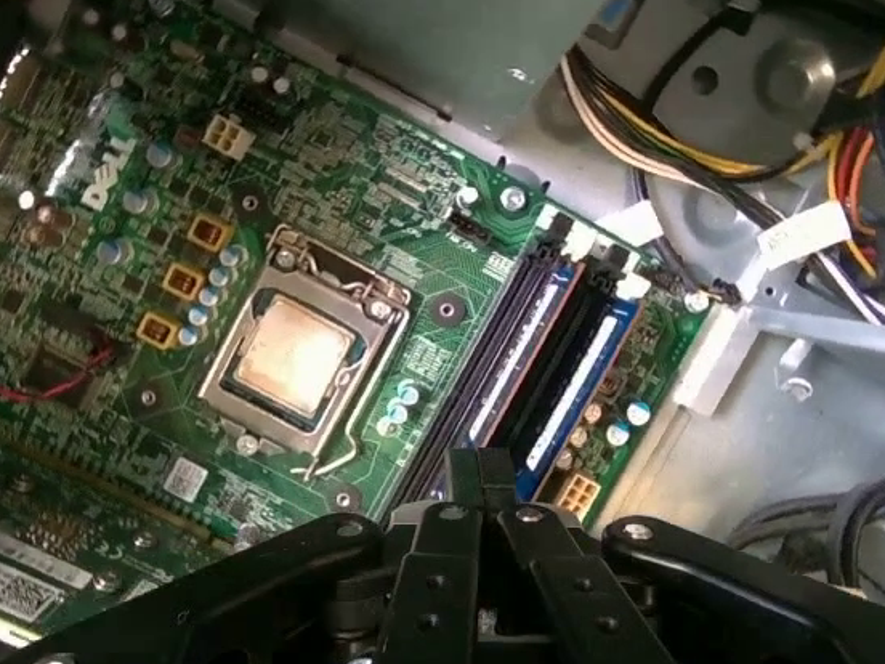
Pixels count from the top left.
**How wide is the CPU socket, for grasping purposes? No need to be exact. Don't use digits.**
Five centimetres

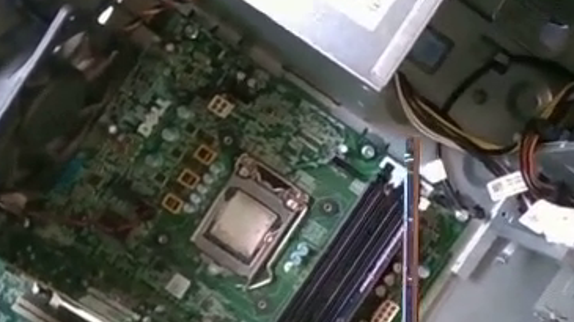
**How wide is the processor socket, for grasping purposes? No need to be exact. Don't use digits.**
Five centimetres

